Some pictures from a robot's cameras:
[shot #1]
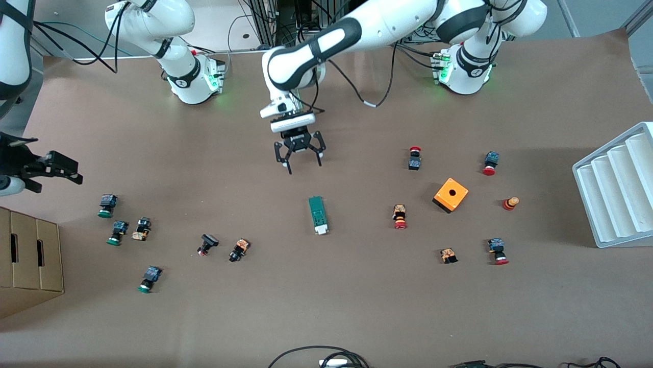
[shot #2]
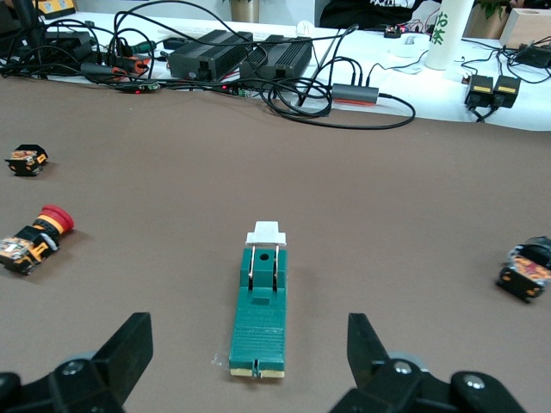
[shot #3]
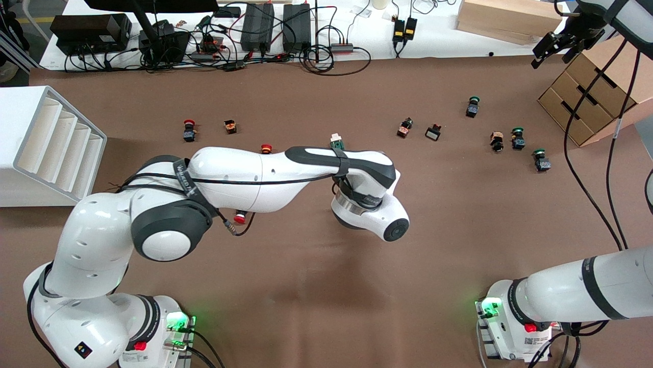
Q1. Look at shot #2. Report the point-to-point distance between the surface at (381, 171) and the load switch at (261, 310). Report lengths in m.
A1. Approx. 0.308 m.

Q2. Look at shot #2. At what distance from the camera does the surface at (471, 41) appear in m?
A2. Approx. 1.082 m.

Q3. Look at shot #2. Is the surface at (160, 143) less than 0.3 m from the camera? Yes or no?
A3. No.

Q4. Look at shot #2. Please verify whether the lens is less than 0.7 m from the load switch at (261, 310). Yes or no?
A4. Yes.

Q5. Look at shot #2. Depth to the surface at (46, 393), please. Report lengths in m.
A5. Approx. 0.098 m.

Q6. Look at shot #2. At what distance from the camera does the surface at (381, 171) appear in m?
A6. Approx. 0.501 m.

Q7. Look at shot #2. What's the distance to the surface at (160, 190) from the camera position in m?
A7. Approx. 0.466 m.

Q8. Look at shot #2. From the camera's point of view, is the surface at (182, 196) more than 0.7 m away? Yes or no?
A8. No.

